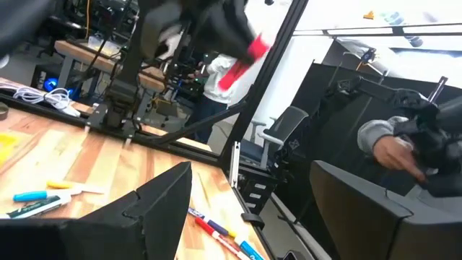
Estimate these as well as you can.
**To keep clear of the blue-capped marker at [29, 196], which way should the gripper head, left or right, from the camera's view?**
right

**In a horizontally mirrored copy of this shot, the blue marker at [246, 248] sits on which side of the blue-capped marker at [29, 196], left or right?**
left

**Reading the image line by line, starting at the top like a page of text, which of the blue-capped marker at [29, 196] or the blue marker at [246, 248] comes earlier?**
the blue-capped marker

